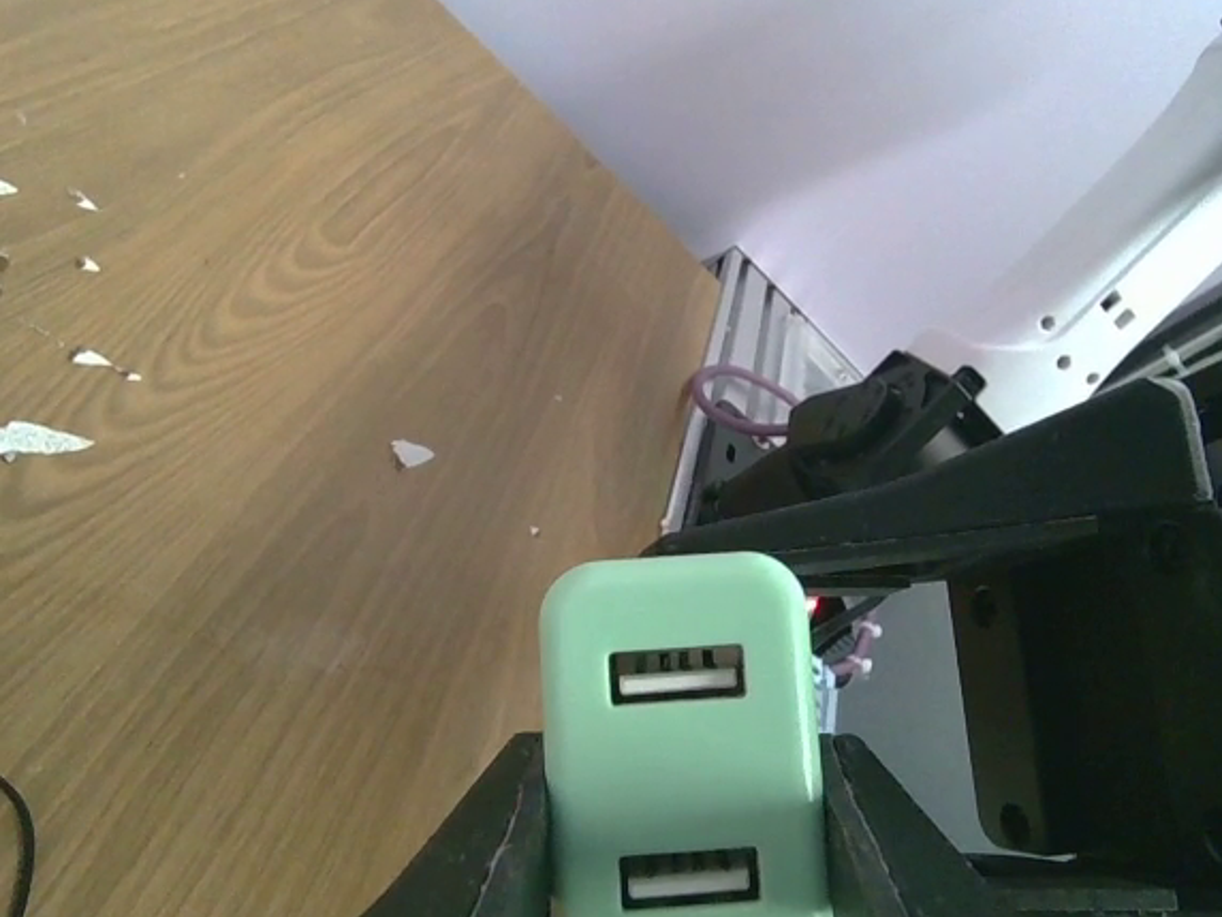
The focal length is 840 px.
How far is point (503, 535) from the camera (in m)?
0.339
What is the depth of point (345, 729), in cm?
25.2
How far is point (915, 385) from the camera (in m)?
0.352
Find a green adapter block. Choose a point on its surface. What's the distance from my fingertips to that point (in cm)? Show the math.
Where the fingertips would meet: pixel (687, 786), depth ≈ 9.5 cm
Green adapter block: pixel (676, 659), depth ≈ 7.9 cm
Ahead = object depth − fingertip depth = 7.9 − 9.5 = -1.6 cm
Right of the fingertips ≈ -0.1 cm
Down from the fingertips ≈ -1.8 cm
Distance = √(ahead² + right² + down²) = √((-1.6)² + (-0.1)² + (-1.8)²) = 2.4 cm
